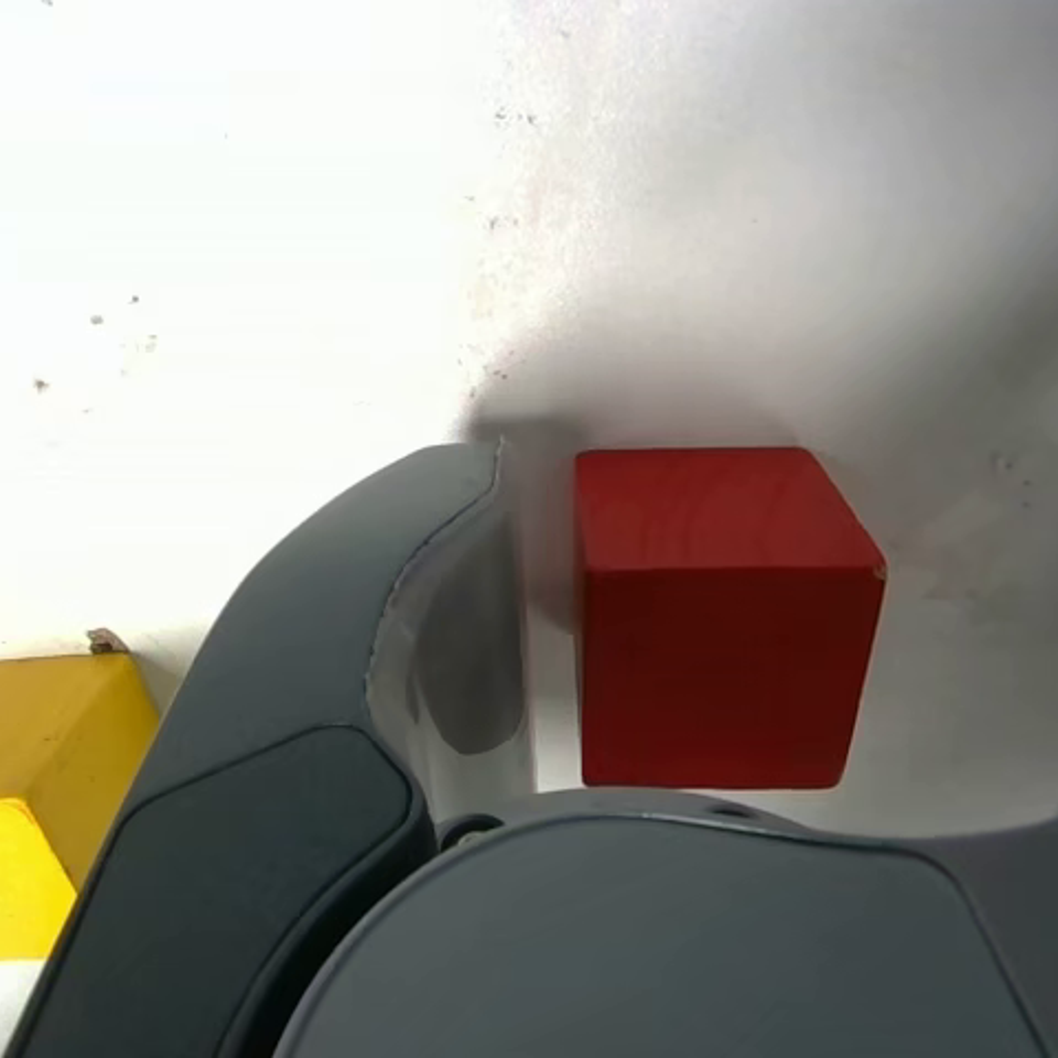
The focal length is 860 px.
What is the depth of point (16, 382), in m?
0.147
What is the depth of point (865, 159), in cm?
12.5
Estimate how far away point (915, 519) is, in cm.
15.2
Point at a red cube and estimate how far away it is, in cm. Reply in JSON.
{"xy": [724, 631], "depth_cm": 11.9}
